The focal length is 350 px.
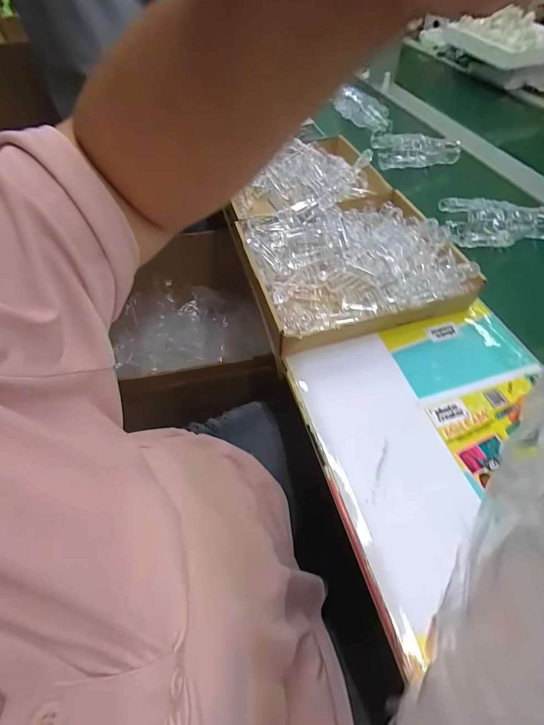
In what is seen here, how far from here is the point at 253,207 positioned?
0.73m

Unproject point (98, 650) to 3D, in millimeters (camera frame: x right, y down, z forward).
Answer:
(-91, 150, 185)

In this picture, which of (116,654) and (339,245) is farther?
(339,245)

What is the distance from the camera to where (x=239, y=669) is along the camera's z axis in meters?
0.32

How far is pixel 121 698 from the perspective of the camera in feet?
0.61

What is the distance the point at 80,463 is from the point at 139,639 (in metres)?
0.10

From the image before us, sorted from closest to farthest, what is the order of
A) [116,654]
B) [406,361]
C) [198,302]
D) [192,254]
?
[116,654]
[406,361]
[192,254]
[198,302]

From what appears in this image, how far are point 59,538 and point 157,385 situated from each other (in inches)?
17.39

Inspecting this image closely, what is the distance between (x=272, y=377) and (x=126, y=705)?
466mm

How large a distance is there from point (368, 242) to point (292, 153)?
1.134 feet

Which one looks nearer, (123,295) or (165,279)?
(123,295)

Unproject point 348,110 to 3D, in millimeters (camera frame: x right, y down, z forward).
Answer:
(215, -714, 958)

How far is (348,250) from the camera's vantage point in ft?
1.83

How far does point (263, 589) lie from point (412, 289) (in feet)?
1.37

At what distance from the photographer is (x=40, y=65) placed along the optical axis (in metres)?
0.81

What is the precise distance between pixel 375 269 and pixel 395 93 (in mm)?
981

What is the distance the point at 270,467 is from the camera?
1.762 feet

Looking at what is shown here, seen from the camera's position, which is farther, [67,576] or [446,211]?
[446,211]

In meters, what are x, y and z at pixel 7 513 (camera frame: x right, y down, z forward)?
(-0.130, 0.074, 0.171)

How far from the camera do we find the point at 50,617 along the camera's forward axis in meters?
0.17

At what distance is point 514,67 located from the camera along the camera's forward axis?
3.372 feet

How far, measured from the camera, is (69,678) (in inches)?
6.85

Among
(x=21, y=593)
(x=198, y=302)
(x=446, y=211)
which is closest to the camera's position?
(x=21, y=593)
